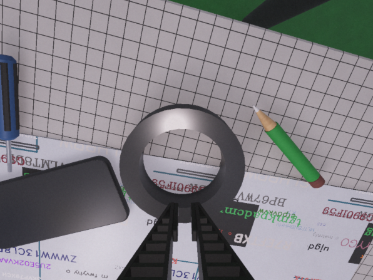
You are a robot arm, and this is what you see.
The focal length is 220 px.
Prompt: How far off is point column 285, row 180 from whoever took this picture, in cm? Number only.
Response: 22.4

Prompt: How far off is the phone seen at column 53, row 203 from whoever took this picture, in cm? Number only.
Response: 21.9

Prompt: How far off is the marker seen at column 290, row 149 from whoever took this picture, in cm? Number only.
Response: 20.0

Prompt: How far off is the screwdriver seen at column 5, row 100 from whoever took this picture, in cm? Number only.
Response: 17.8

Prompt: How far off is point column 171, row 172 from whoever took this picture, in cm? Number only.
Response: 22.0

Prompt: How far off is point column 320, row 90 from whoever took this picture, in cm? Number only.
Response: 19.9

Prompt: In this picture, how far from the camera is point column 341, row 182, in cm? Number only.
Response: 22.8

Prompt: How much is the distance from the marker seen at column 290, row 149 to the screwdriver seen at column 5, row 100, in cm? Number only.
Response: 24.7

